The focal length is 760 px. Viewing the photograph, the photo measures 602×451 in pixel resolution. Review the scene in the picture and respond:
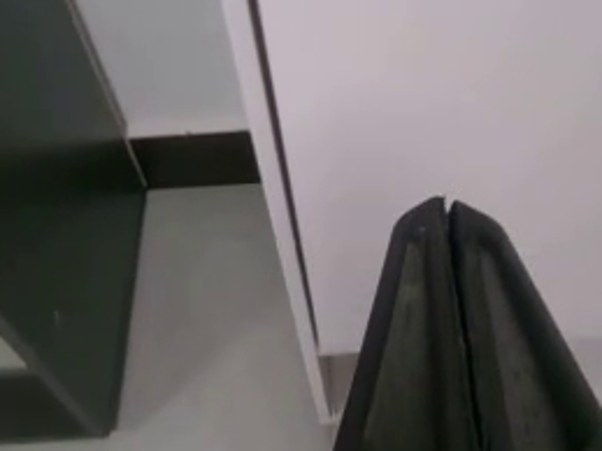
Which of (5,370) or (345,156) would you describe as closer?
(345,156)

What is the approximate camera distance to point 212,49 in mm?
556

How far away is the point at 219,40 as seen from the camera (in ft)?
1.815

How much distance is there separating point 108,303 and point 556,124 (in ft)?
1.194

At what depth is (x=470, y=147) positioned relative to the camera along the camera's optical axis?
0.939ft

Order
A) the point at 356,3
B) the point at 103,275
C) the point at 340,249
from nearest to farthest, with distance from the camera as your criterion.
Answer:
the point at 356,3 < the point at 340,249 < the point at 103,275

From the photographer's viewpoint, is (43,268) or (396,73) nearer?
(396,73)

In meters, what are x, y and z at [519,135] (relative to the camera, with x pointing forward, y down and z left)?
(0.279, -0.034, -0.082)

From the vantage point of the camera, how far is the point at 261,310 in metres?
0.583

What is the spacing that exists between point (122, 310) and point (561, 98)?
393mm

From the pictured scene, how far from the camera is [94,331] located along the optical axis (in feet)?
1.687

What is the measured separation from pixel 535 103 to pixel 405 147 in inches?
2.00

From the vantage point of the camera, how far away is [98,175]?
0.545m

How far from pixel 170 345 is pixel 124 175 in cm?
13.6

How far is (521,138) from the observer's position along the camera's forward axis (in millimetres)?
281

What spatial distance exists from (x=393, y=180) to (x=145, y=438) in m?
0.314

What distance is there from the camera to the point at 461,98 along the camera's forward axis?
10.44 inches

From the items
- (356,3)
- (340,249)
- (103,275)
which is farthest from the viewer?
(103,275)

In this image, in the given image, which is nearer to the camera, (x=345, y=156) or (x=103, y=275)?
(x=345, y=156)

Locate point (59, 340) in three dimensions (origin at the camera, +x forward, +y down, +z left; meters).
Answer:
(0.454, 0.067, 0.138)

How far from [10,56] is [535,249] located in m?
0.292

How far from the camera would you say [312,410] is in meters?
0.532

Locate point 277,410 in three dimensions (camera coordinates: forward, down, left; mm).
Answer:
(533, 130, 15)
